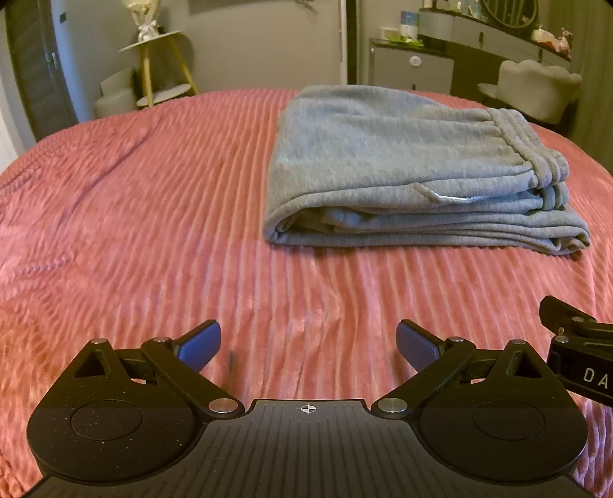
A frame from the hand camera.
Of the pair the ribbed waistband at (532,149) and the spot at (526,316), the one farther out is the ribbed waistband at (532,149).
The real-world distance between the ribbed waistband at (532,149) and the grey pants at (417,169) is approximately 7.6 inches.
The depth of the grey pants at (417,169) is 9.6 inches.
The spot at (113,131) is more remote from the camera than the pink bedspread at (153,230) by 7.7 inches.
In the real scene, the spot at (526,316) and the pink bedspread at (153,230) are separated by 16.4 inches, point to point.
